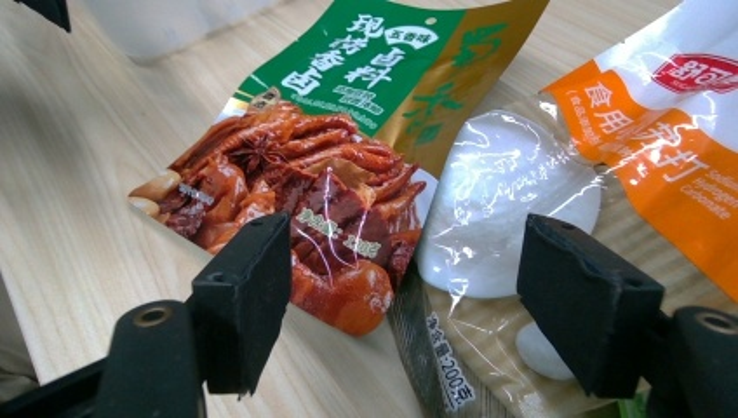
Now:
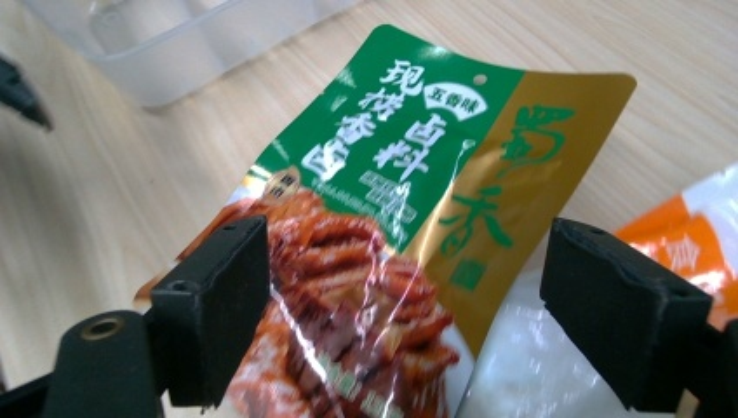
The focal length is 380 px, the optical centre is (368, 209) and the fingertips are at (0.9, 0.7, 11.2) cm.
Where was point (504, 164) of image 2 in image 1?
[454, 68]
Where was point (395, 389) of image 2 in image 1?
[373, 229]
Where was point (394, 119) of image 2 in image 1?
[360, 53]
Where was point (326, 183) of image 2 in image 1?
[303, 97]
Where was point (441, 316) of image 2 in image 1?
[408, 168]
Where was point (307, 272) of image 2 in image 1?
[289, 156]
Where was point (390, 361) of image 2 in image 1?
[367, 213]
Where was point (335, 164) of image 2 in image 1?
[310, 84]
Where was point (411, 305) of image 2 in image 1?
[383, 173]
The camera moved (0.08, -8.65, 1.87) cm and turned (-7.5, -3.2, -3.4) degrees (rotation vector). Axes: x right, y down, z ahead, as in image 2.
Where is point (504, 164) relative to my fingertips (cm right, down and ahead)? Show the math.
Same point in image 1: (454, 68)
Lens distortion: small
Corrected for the turn = (454, 68) rotated by (7.5, 3.2, 3.4) degrees = (493, 12)
Disparity in y = 12 − 164 = -152 px
Pixels from centre = 12 − 209 = -197 px
Depth = (focal length × move down − pixels from centre × move ahead) ÷ disparity = (380 × (-8.65) − (-197) × 1.87) ÷ (-152) = (-3287 − (-368.39)) ÷ (-152) = -2918.61 ÷ (-152) = 19.2 cm
Right of the camera = (x − centre x) × depth ÷ focal length = (504 − 368) × 19.2 ÷ 380 = 6.9 cm
Down from the camera = (y − centre y) × depth ÷ focal length = (164 − 209) × 19.2 ÷ 380 = -2.3 cm
From the fingertips = (right, down, depth) − fingertips = (6.9, -2.3, 19.2) − (0.9, 0.7, 11.2) = (6.0, -3.0, 8.0) cm
Is that point where the fingertips would close? no
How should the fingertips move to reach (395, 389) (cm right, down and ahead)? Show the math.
Same point in image 1: (373, 229)
Lens distortion: small
Corrected for the turn = (373, 229) rotated by (7.5, 3.2, 3.4) degrees = (395, 180)
Disparity in y = 180 − 389 = -209 px
Pixels from centre = 180 − 209 = -29 px
Depth = (focal length × move down − pixels from centre × move ahead) ÷ disparity = (380 × (-8.65) − (-29) × 1.87) ÷ (-209) = (-3287 − (-54.23)) ÷ (-209) = -3232.77 ÷ (-209) = 15.5 cm
Right of the camera = (x − centre x) × depth ÷ focal length = (395 − 368) × 15.5 ÷ 380 = 1.1 cm
Down from the camera = (y − centre y) × depth ÷ focal length = (389 − 209) × 15.5 ÷ 380 = 7.3 cm
From the fingertips = (right, down, depth) − fingertips = (1.1, 7.3, 15.5) − (0.9, 0.7, 11.2) = (0.2, 6.6, 4.3) cm
Is that point where the fingertips would close? no
